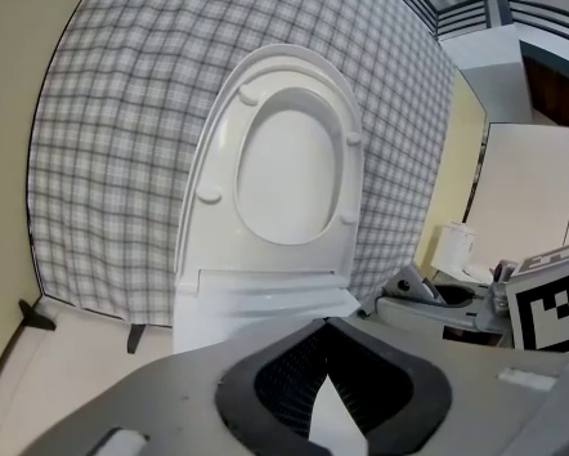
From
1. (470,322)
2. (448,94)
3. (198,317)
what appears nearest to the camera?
(470,322)

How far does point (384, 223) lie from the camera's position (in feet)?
2.954

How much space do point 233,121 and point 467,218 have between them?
195.6 centimetres

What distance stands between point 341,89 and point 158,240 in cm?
68.8

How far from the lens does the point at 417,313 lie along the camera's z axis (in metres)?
0.136

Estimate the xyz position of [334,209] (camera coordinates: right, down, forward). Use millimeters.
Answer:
(111, -42, 426)

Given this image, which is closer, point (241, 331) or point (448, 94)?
point (241, 331)

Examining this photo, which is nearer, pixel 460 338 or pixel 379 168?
pixel 460 338

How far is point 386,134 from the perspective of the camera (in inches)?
28.61

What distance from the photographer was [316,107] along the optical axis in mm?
386

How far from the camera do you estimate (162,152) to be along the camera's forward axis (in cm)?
51.1

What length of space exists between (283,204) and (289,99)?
226 mm

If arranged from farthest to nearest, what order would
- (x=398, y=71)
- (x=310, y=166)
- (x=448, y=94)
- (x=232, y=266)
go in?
(x=448, y=94) → (x=398, y=71) → (x=310, y=166) → (x=232, y=266)

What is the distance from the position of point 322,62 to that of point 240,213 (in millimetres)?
410

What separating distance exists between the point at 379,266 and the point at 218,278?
3.011 feet

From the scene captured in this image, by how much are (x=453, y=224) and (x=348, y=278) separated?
1.021 metres

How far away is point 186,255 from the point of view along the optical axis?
329mm

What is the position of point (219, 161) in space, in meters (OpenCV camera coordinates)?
(-0.111, -0.110, 0.315)

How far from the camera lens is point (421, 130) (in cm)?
80.4

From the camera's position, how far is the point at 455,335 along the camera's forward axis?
0.356 feet

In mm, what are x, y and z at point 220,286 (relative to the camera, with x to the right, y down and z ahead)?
(-115, 105, 342)

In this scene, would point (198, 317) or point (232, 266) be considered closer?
point (198, 317)

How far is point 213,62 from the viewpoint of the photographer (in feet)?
1.504
